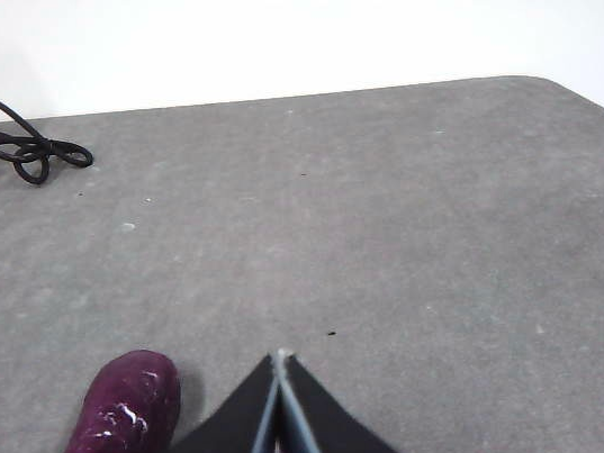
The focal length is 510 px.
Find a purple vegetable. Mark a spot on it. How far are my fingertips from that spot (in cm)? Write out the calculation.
Where the fingertips would meet: at (282, 365), depth ~ 13.4 cm
Purple vegetable: at (131, 409), depth ~ 22.2 cm
Forward = object depth - fingertip depth = 22.2 - 13.4 = 8.8 cm
Right of the fingertips ~ -6.6 cm
Down from the fingertips ~ 3.6 cm
Total distance = sqrt(forward**2 + right**2 + down**2) = sqrt(8.8**2 + (-6.6)**2 + 3.6**2) = 11.6 cm
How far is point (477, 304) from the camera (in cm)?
32.8
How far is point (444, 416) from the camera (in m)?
0.258
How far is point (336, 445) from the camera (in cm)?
8.5
